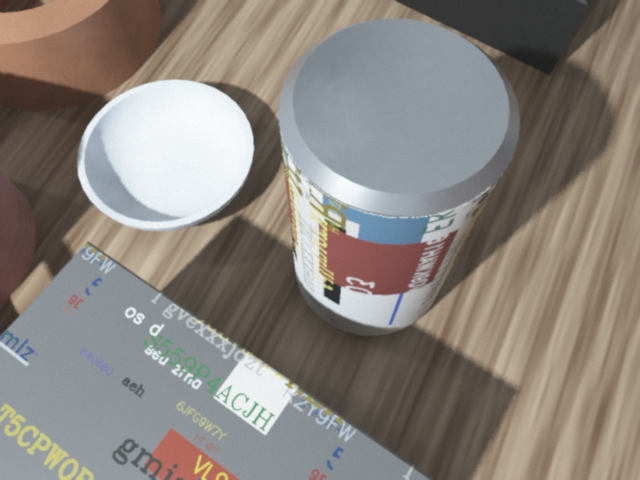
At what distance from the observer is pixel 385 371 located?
0.811 ft

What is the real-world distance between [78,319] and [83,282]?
12mm

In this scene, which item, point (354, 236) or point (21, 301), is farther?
point (21, 301)

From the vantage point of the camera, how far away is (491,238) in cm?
27.3

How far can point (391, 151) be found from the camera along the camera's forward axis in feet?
0.488

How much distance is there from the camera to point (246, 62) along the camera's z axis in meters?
0.317

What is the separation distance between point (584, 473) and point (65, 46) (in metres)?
0.292

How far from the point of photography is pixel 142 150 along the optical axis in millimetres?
289

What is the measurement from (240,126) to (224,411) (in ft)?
0.493

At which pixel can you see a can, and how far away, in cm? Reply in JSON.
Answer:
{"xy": [389, 165], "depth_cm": 14.7}

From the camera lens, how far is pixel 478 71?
0.523ft

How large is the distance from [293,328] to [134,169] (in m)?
0.112

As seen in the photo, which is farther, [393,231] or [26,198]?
[26,198]

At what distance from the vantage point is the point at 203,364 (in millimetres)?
177

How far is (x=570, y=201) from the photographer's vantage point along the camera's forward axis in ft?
0.921

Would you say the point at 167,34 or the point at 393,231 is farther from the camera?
the point at 167,34

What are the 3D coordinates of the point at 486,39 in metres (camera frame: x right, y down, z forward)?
(0.091, -0.110, 0.318)

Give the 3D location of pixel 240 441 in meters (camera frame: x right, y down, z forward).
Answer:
(-0.023, 0.058, 0.168)
